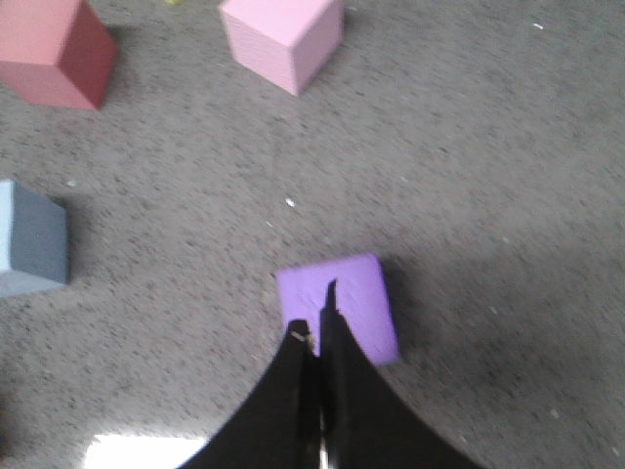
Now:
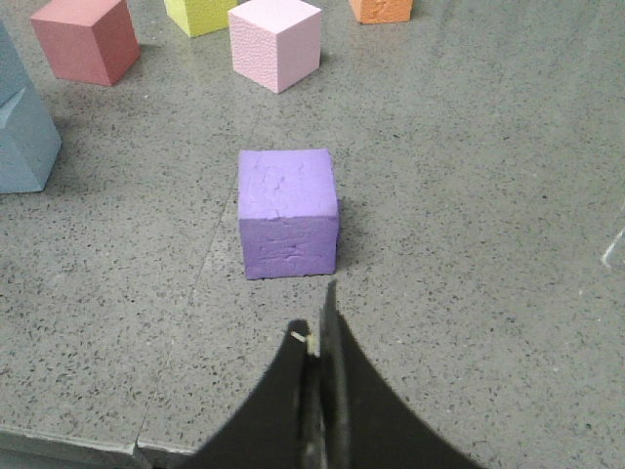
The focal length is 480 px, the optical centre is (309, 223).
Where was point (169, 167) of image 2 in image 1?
[193, 233]
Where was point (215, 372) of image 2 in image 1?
out of view
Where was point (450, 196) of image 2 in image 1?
[511, 240]
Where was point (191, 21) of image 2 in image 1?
out of view
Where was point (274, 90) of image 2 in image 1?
[291, 92]
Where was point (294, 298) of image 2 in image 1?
hidden
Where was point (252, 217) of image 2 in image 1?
hidden
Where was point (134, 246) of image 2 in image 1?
[180, 348]
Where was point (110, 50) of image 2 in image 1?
[85, 71]
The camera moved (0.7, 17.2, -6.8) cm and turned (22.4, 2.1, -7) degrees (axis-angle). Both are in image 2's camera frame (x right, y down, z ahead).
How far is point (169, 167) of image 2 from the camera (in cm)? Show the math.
Match in image 1: (193, 233)
Lens distortion: small
Without the rotation = (193, 233) rotated by (-22.4, -2.1, 7) degrees = (151, 416)
Parallax in y = 416 - 167 = 249 px
Pixels from centre = 416 - 223 = 193 px
Depth = (focal length * move down - pixels from centre * move ahead) / parallax = (480 * 17.2 - 193 * (-6.8)) / 249 = (8256 - (-1312.4)) / 249 = 9568.4 / 249 = 38.4 cm
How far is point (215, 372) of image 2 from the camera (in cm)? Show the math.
Match in image 1: out of view, so can't triangulate
Estimated depth ~ 27.2 cm
